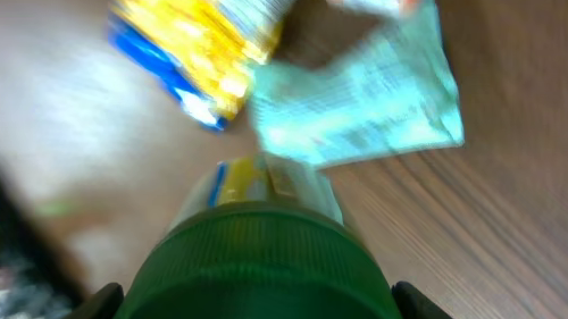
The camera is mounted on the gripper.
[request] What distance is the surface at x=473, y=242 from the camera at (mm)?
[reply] about 237 mm
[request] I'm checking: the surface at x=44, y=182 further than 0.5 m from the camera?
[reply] no
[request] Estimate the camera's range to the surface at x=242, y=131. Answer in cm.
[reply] about 28.3 cm
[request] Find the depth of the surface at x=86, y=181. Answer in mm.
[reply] about 355 mm
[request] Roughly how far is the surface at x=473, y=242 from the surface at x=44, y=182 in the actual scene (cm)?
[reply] about 40.5 cm
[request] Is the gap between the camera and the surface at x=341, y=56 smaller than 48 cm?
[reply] yes
